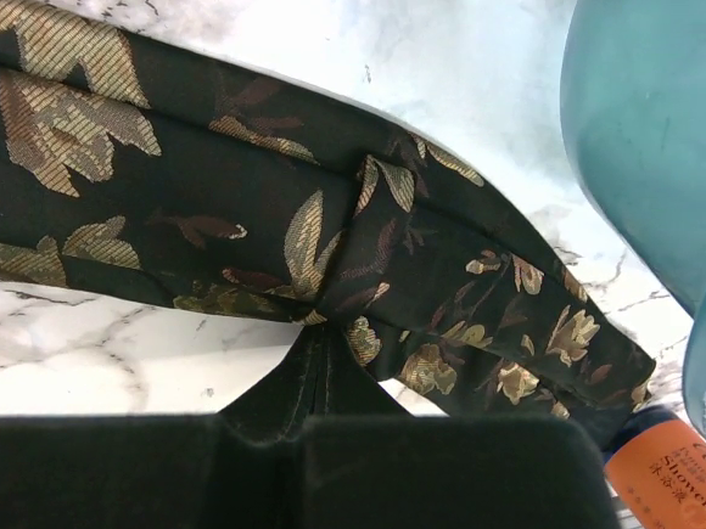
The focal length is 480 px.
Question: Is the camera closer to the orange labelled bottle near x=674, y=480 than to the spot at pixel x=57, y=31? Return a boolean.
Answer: False

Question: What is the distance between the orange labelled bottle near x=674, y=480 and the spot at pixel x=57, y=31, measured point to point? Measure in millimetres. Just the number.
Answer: 313

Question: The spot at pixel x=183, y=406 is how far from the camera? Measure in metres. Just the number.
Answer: 0.152

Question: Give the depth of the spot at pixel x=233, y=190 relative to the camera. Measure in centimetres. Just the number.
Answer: 10.6

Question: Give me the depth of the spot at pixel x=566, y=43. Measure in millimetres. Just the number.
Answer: 123

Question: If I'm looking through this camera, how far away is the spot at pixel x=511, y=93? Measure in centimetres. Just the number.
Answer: 12.7

